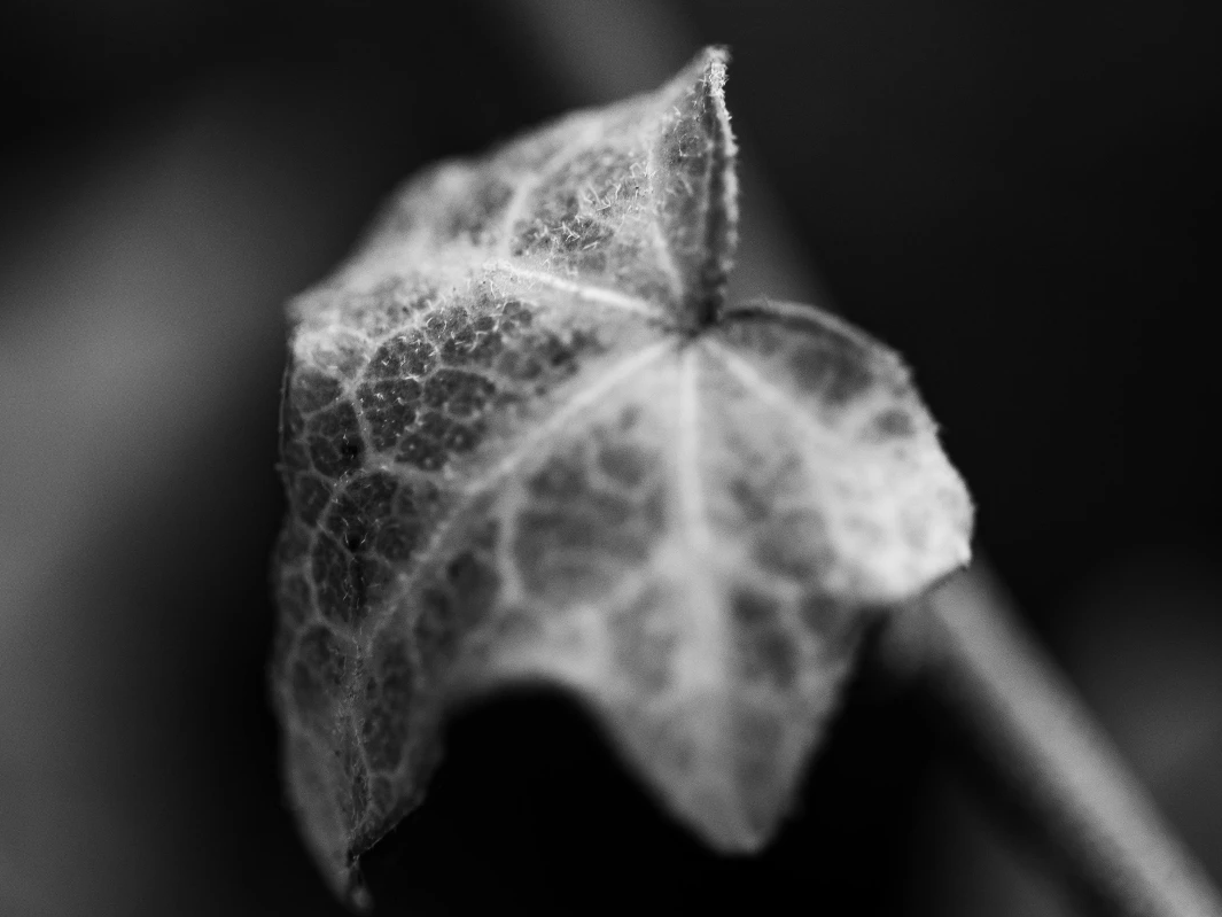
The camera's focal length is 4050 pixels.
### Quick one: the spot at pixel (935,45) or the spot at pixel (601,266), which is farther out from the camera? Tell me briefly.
The spot at pixel (935,45) is the farther one.

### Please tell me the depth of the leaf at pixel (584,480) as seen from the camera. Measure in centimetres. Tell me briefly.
About 11.2 cm.

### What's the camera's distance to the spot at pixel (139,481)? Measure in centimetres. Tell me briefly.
Maybe 19.1 cm.

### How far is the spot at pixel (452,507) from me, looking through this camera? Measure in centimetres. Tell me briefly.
The depth is 11.2 cm.

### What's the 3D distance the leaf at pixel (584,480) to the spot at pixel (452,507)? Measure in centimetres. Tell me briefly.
The distance is about 0.4 cm.

